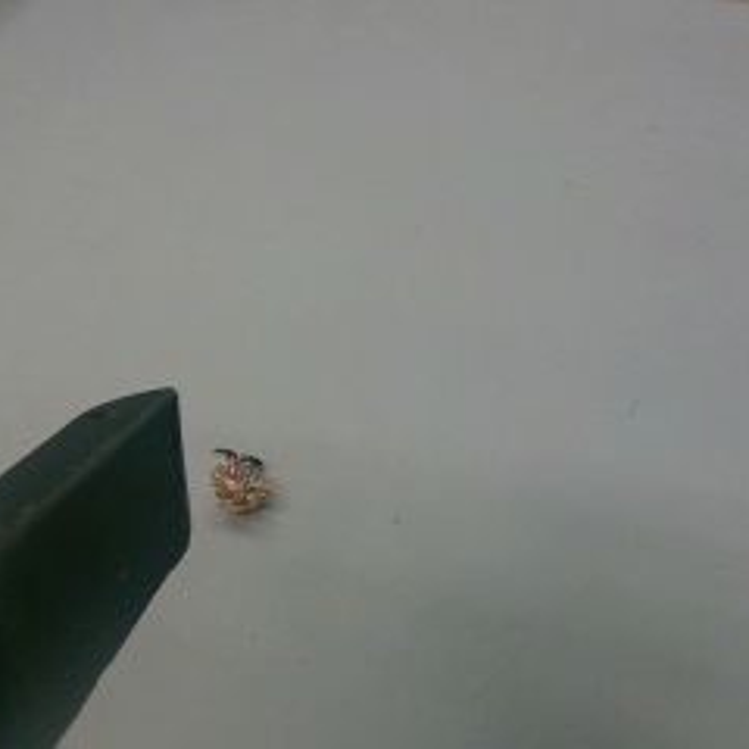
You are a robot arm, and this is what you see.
1. i need the depth for the small trinket at (238,479)
Use a full sentence.
The small trinket at (238,479) appears at a camera distance of 169 mm.
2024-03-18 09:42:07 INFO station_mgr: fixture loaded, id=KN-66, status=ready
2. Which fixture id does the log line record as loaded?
The log line records the fixture id as KN-66.
3. Tell me if the small trinket at (238,479) is wider than 28 mm. Return a boolean.
false
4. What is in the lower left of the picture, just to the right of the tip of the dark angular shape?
A small shiny trinket
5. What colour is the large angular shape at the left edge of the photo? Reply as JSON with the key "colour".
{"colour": "dark green"}
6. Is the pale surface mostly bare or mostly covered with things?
Mostly bare
